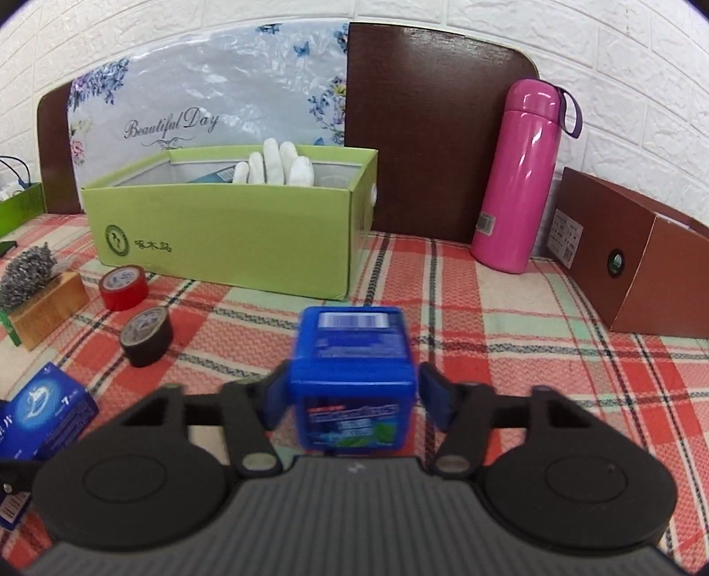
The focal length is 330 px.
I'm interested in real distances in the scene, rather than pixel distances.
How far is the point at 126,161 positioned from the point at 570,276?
2.005ft

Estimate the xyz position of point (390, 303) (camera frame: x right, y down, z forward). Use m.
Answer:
(0.028, 0.013, 0.260)

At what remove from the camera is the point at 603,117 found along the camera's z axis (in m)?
0.289

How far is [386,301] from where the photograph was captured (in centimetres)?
26.2

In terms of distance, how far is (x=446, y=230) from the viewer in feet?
1.245

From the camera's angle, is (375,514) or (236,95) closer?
(375,514)

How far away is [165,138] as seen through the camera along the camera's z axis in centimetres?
36.3

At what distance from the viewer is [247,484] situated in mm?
49

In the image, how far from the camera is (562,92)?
0.773 feet

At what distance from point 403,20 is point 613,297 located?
0.362 meters

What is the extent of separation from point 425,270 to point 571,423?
236mm

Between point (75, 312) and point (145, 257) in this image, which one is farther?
point (145, 257)

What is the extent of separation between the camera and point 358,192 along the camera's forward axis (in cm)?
23.7

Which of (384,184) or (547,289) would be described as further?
(384,184)

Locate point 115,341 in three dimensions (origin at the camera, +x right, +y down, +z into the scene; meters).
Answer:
(-0.179, 0.041, 0.197)

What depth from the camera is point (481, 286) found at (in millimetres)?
280

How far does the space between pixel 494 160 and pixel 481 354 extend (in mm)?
202

